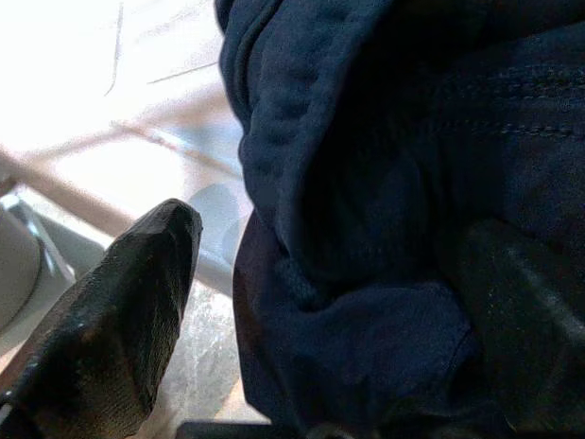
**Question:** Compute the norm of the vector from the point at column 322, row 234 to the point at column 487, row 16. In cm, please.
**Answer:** 6.5cm

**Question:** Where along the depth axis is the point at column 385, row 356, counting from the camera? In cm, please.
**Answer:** 9.1cm

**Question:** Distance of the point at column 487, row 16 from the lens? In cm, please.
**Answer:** 9.0cm

